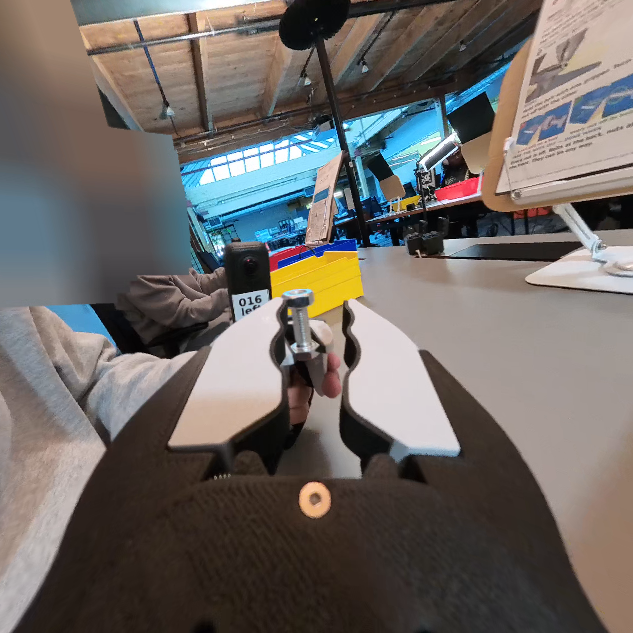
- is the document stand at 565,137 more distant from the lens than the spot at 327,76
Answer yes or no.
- no
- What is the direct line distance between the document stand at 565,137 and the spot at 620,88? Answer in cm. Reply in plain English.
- roughly 5.2 centimeters
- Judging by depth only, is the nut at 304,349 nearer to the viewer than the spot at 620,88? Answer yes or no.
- yes
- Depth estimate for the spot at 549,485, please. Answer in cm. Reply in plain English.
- Maybe 16.8 centimeters.
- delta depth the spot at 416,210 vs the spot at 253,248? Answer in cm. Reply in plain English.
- The spot at 416,210 is 218.5 centimeters farther back.
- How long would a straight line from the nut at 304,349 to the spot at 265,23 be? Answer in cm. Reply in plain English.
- Estimated: 436.6 centimeters.
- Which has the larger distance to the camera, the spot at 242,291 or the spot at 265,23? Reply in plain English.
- The spot at 265,23 is farther.
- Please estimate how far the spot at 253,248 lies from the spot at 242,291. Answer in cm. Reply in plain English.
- Just about 4.6 centimeters.
